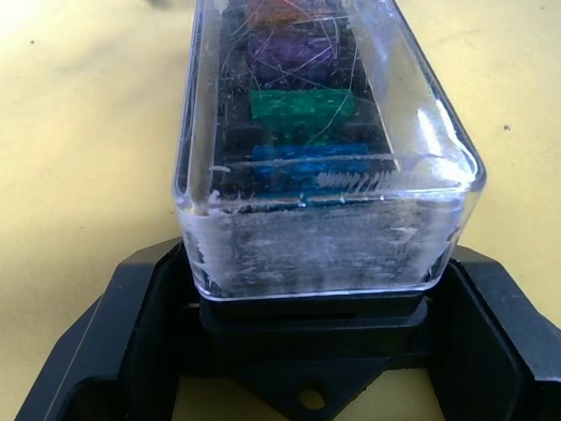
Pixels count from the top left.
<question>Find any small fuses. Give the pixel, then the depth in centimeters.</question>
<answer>(300, 104), 7.4 centimeters</answer>
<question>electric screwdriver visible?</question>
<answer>no</answer>
